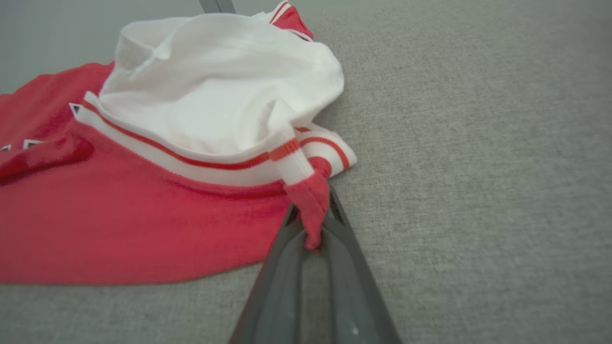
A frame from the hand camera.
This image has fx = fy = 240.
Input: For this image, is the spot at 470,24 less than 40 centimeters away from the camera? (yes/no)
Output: yes
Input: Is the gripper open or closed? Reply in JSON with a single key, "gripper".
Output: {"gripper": "closed"}
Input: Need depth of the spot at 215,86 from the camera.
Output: 11.8 centimeters
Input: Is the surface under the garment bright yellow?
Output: No, the surface is grey.
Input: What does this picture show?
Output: A robot gripper is pinching the edge of a piece of clothing that lies partly folded on a plain grey surface.
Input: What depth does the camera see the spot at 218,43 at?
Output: 11.5 centimeters
